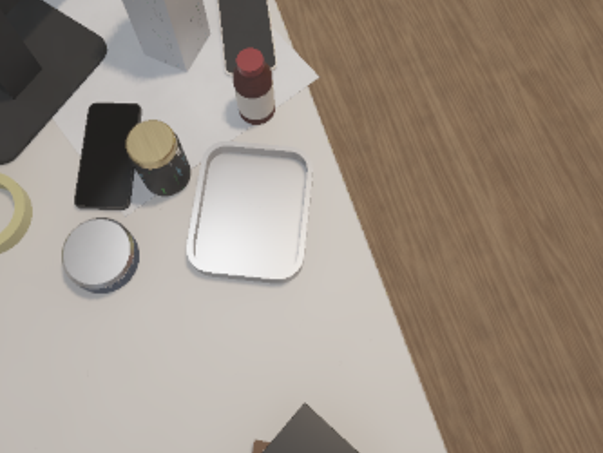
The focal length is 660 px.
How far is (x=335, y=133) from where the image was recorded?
161.5cm

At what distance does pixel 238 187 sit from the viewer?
2.607 ft

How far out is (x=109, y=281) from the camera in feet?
2.386

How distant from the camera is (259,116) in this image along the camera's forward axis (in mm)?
802

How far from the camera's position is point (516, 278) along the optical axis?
1.501 metres

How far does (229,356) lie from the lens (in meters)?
0.735

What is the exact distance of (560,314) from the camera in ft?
4.842

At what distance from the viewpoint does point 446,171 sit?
5.189 feet

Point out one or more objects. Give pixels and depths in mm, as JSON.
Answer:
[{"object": "phone", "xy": [107, 158], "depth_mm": 801}]
